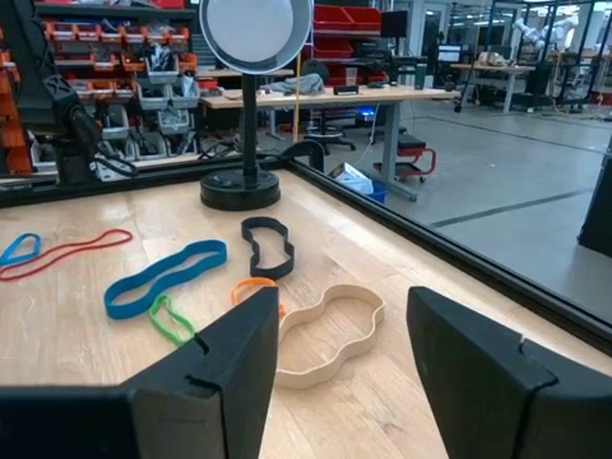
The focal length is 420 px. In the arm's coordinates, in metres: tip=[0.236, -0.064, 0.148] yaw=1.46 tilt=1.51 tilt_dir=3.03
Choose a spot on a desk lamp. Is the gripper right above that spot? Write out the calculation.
Desk lamp: pixel (255, 29)
Going straight down, the gripper lands: below the image
Error right in the image ≈ -0.063 m
Error up in the image ≈ 0.420 m
Image right, in the arm's axes = (cos(yaw), sin(yaw)) = (cos(1.46), sin(1.46)) = (0.111, 0.994)
Image up, in the arm's axes = (-sin(yaw), cos(yaw)) = (-0.994, 0.111)
Move = error right × image right + error up × image up = -0.063 × (0.111, 0.994) + 0.420 × (-0.994, 0.111) = (-0.424, -0.016) m
Target = tip + move = (0.236, -0.064) + (-0.424, -0.016) = (-0.188, -0.080) m
Distance to move = √((-0.424)² + (-0.016)²) = 0.424 m
Lined up (within 0.02 m)? 0.424 ≥ 0.02, so no
